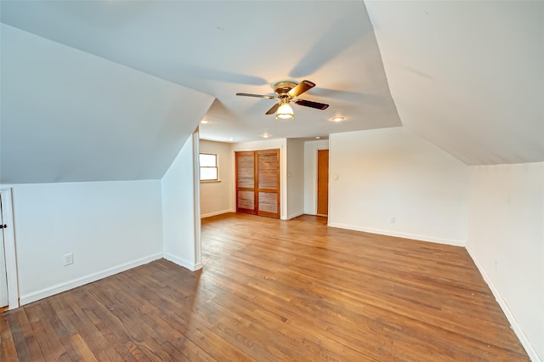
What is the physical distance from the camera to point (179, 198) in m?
3.07

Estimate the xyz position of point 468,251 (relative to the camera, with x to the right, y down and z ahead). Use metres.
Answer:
(3.17, 1.14, 3.44)

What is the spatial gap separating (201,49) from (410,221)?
14.6 ft

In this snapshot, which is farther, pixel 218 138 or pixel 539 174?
pixel 218 138

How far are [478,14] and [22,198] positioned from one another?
3.71 meters

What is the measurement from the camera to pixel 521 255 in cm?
181

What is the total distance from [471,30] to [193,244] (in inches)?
125

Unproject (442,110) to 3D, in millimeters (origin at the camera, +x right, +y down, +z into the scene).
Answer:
(1470, -612, 1841)

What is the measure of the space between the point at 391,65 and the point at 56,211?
367cm

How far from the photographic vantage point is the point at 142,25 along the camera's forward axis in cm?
127

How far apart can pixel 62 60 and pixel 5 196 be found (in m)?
1.64

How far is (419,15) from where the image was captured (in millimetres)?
930

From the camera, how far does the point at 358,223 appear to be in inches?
184

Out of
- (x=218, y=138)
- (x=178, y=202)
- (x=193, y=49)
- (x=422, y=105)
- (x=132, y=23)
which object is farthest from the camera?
(x=218, y=138)

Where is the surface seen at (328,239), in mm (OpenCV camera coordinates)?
(1100, 1133, 4152)

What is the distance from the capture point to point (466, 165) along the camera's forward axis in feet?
12.1

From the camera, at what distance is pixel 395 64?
1551 mm

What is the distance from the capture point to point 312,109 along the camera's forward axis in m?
2.93

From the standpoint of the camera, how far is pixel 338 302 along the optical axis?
2.20 m

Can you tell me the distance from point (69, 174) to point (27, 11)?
1.79 meters

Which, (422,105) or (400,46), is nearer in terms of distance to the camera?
(400,46)

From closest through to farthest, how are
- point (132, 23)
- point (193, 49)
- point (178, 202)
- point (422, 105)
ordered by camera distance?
point (132, 23) → point (193, 49) → point (422, 105) → point (178, 202)

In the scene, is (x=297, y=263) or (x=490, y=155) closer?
(x=490, y=155)
